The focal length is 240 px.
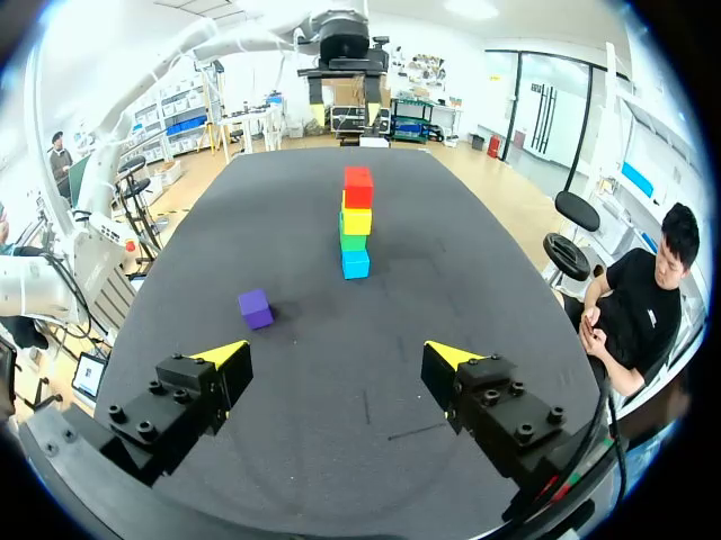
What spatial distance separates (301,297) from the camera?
0.285m

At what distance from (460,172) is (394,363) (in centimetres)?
308.3

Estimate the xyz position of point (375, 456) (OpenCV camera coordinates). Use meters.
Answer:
(0.026, 0.169, 0.154)

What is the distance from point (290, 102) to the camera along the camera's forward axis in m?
3.332

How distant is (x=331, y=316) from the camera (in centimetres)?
26.6

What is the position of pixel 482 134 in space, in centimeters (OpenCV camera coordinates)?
(279.4, -261.9, 376.5)

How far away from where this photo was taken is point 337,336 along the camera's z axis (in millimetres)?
247

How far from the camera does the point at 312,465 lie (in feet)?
0.483

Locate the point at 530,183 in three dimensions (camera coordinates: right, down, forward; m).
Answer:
(2.872, -1.225, 2.746)

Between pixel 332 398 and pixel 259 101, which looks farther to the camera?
pixel 259 101

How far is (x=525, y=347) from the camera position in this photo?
0.731 feet

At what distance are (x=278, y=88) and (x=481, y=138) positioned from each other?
12.338ft

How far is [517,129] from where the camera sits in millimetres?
3058

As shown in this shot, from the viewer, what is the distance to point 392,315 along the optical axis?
26.8 centimetres

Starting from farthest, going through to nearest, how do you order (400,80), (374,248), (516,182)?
1. (400,80)
2. (516,182)
3. (374,248)

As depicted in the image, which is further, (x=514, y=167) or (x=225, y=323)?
(x=514, y=167)

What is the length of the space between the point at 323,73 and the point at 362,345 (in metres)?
0.375

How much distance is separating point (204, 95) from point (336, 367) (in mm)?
4708

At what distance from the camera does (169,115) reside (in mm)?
2927

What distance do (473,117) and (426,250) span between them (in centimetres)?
498.6

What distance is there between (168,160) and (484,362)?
4.866 metres

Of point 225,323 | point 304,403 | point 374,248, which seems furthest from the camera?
point 374,248

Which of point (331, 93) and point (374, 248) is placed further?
point (331, 93)
